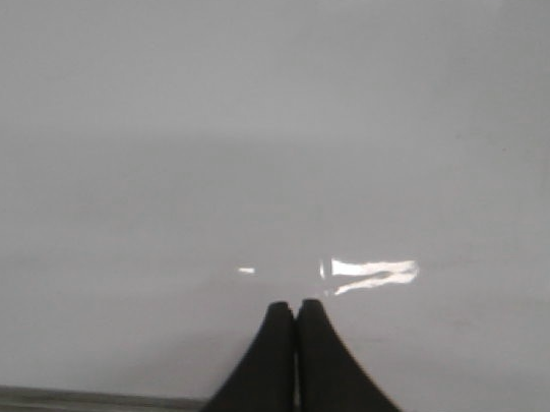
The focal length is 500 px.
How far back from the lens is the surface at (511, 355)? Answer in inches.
Around 6 inches
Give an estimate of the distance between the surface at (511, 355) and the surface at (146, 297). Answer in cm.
Around 11 centimeters
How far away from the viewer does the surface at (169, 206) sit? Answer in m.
Around 0.15 meters
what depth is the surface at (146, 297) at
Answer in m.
Around 0.15 meters
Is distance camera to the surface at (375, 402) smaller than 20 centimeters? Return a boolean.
True
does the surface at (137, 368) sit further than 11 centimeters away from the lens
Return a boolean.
True
